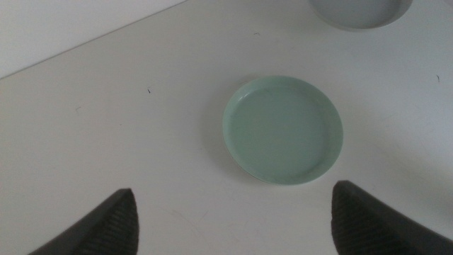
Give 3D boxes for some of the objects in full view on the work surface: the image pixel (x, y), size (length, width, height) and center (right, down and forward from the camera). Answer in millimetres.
1. green plate: [279, 129]; [185, 182, 19]; [86, 2, 512] mm

